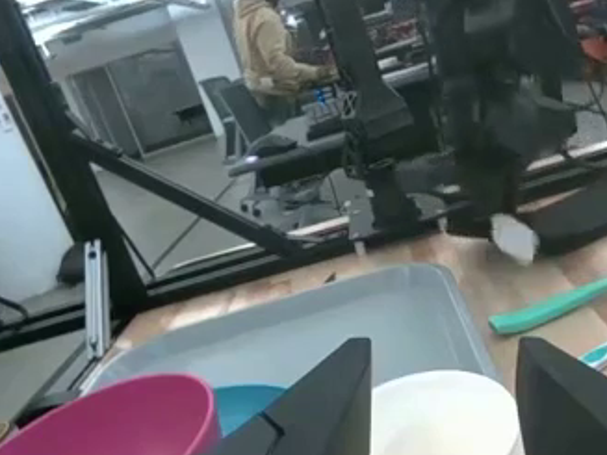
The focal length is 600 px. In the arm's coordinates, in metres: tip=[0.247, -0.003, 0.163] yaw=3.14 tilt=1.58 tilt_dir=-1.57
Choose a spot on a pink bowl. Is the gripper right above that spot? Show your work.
Pink bowl: pixel (130, 429)
Where the gripper would land: below the picture
Error right in the picture: about -0.207 m
Error up in the picture: about 0.218 m
Picture right, in the arm's axes = (cos(yaw), sin(yaw)) = (cos(3.14), sin(3.14)) = (-1.000, 0.002)
Picture up, in the arm's axes = (-sin(yaw), cos(yaw)) = (-0.002, -1.000)
Move = error right * picture right + error up * picture up = -0.207 * (-1.000, 0.002) + 0.218 * (-0.002, -1.000) = (0.207, -0.218) m
Goal = tip + move = (0.247, -0.003) + (0.207, -0.218) = (0.454, -0.221) m
Length of the move = sqrt(0.207^2 + (-0.218)^2) = 0.301 m
Lined up (within 0.02 m)? 0.301 >= 0.02, so no
